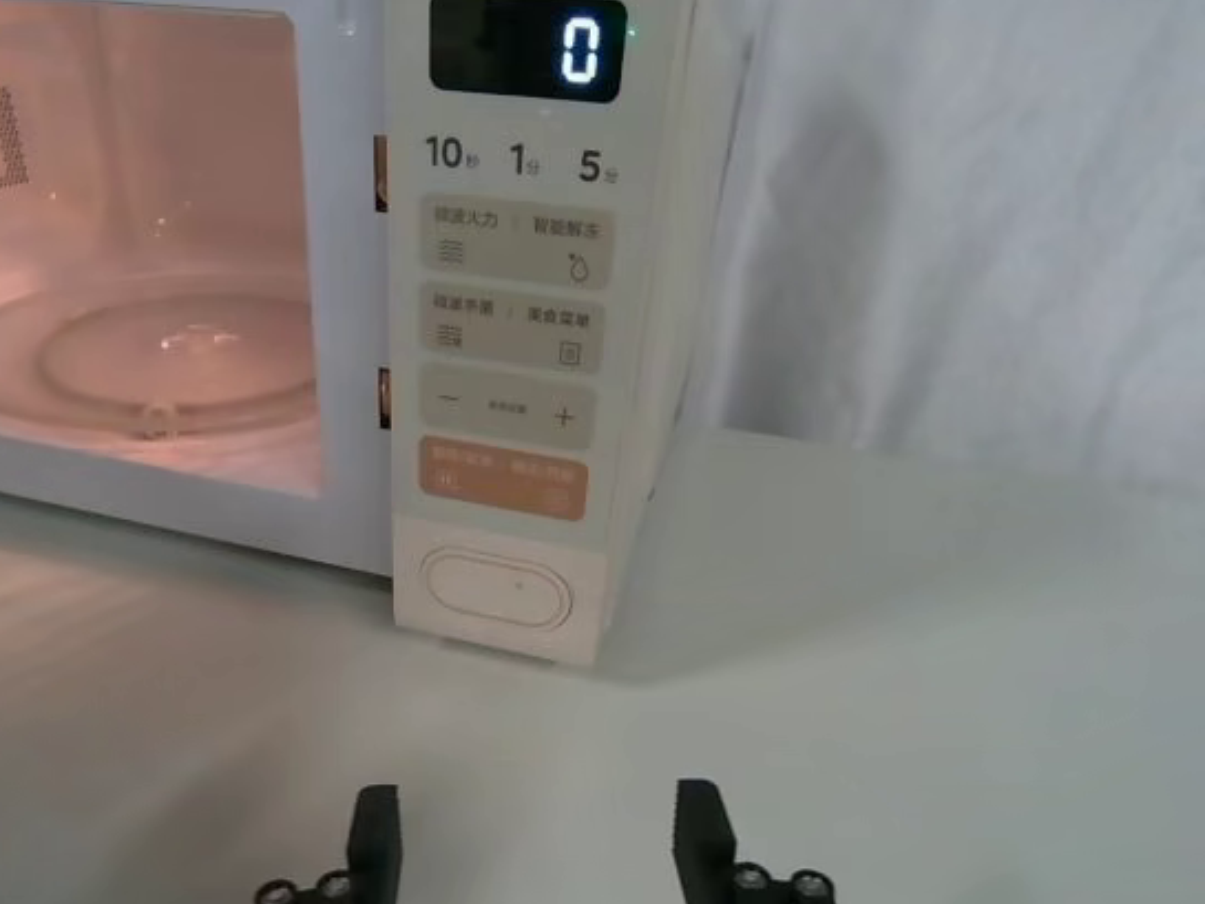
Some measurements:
What is the longest measurement of the orange rectangular button located at (503, 478)? In inches, please.
=> 2.3
Is the orange rectangular button located at (503, 478) or the display located at (529, 43) the nearer one?
=> display
how far is the orange rectangular button located at (503, 478) from the display located at (529, 43) in real life
In inches, please.
=> 5.1
